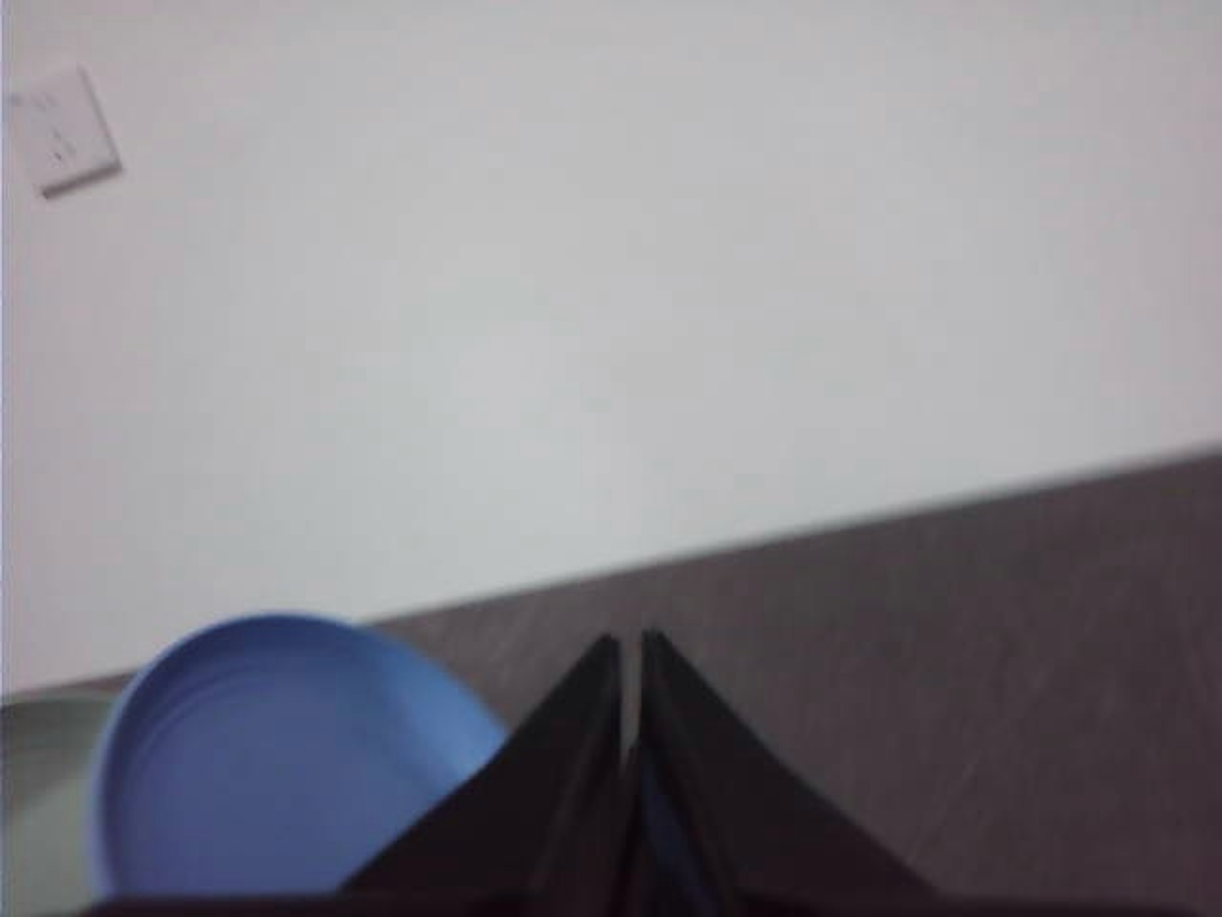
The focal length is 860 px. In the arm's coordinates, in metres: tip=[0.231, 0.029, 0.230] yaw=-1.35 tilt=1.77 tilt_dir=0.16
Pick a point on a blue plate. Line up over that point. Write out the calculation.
Blue plate: at (268, 763)
Spot straight below the gripper: below the picture
Gap right in the picture ≈ -0.173 m
Gap up in the picture ≈ 0.200 m
Picture right, in the arm's axes = (cos(yaw), sin(yaw)) = (cos(-1.35), sin(-1.35)) = (0.219, -0.976)
Picture up, in the arm's axes = (-sin(yaw), cos(yaw)) = (0.976, 0.219)
Move = gap right × picture right + gap up × picture up = -0.173 × (0.219, -0.976) + 0.200 × (0.976, 0.219) = (0.157, 0.213) m
New position = tip + move = (0.231, 0.029) + (0.157, 0.213) = (0.388, 0.242) m
Length of the move = √(0.157² + 0.213²) = 0.265 m
Lined up before the move (within 0.02 m)? 0.265 ≥ 0.02, so no
